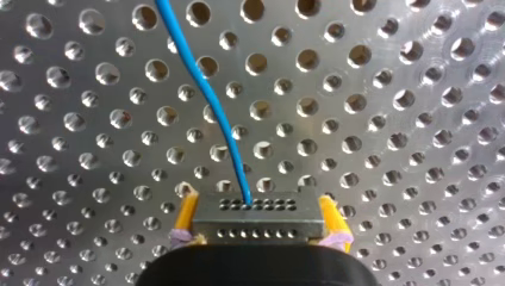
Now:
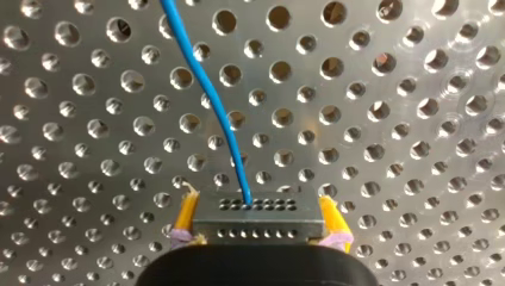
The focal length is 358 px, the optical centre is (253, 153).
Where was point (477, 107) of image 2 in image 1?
[452, 99]
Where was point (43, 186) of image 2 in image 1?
[21, 180]
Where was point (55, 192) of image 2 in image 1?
[34, 186]
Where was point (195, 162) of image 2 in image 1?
[175, 155]
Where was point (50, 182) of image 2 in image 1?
[29, 176]
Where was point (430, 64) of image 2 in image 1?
[405, 56]
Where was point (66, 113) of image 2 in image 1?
[41, 107]
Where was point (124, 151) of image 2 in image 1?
[102, 144]
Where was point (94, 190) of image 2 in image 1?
[74, 183]
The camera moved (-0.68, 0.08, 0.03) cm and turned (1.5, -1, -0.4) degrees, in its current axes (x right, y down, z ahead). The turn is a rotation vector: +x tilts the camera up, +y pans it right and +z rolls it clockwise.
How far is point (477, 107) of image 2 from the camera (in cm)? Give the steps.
Same point in image 1: (452, 99)
Lens distortion: small
Corrected for the turn = (452, 99) rotated by (-1.5, 1, 0.4) degrees = (460, 109)
Parallax in x = 460 - 477 = -17 px
Pixels from centre = 460 - 253 = 207 px
Depth = (focal length · move right - pixels from centre · move ahead) / parallax = (358 · (-0.68) - 207 · 0.03) / (-17) = (-243.44 - 6.21) / (-17) = -249.65 / (-17) = 14.7 cm
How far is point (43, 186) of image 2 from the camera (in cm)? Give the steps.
Same point in image 1: (21, 180)
Lens distortion: small
Corrected for the turn = (21, 180) rotated by (-1.5, 1, 0.4) degrees = (29, 188)
Parallax in x = 29 - 43 = -14 px
Pixels from centre = 29 - 253 = -224 px
Depth = (focal length · move right - pixels from centre · move ahead) / parallax = (358 · (-0.68) - (-224) · 0.03) / (-14) = (-243.44 - (-6.72)) / (-14) = -236.72 / (-14) = 16.9 cm
